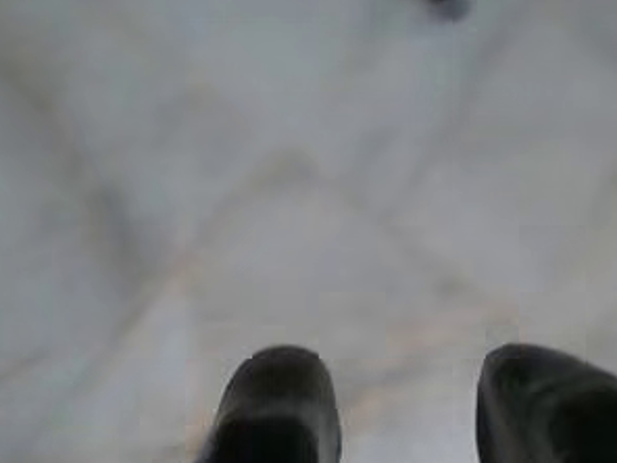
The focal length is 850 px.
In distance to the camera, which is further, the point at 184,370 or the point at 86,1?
the point at 86,1

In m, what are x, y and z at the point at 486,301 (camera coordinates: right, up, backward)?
(0.156, -0.062, -0.732)

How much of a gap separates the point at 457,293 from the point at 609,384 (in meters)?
0.662

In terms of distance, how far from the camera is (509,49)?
0.825 meters

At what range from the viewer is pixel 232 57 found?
2.654 feet

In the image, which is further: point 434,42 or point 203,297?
point 434,42

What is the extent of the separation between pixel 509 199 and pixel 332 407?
712mm

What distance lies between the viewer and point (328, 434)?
81 mm

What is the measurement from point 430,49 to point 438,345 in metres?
0.292

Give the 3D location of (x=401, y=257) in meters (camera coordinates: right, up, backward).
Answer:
(0.081, -0.024, -0.734)

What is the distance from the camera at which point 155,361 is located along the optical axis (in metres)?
0.664

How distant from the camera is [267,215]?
73.2 centimetres

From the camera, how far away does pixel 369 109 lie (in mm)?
794

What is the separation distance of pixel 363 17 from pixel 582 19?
0.214 m

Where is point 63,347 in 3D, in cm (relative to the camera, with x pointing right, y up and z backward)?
(-19.3, -9.2, -66.3)

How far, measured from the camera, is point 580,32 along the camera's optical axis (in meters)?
0.835

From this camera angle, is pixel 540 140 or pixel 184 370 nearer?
pixel 184 370

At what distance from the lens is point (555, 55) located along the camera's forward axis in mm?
827

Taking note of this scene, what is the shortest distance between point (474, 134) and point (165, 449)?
0.400 metres

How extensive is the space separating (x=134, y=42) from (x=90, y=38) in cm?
4.1

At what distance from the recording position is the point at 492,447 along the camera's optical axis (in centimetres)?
9.3
